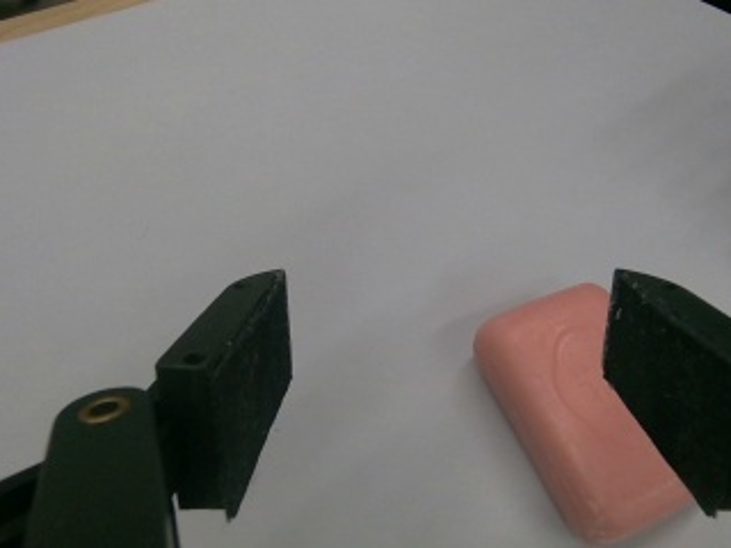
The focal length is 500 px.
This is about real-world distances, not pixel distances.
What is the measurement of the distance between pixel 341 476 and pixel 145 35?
0.973 feet

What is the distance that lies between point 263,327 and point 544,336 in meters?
0.111

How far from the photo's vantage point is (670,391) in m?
0.078

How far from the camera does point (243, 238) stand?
224 mm

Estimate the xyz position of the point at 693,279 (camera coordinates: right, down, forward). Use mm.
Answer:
(144, 3, 208)

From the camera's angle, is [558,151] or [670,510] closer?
[670,510]

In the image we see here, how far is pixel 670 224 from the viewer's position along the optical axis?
0.742 ft

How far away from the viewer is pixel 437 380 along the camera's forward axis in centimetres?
18.5

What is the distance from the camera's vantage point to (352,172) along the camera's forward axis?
0.811 ft

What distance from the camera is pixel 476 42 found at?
12.36 inches

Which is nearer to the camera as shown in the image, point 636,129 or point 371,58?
point 636,129

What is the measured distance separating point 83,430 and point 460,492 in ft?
0.423

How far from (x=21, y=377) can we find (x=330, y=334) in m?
0.113

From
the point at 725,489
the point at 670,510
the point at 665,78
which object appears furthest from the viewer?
the point at 665,78

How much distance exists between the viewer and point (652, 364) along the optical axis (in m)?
0.083

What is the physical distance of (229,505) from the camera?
7.4 cm

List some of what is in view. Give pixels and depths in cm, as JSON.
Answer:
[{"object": "soap bar", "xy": [567, 421], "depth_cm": 14.9}]

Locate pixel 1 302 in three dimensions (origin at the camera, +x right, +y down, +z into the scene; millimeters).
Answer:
(-146, 12, 207)
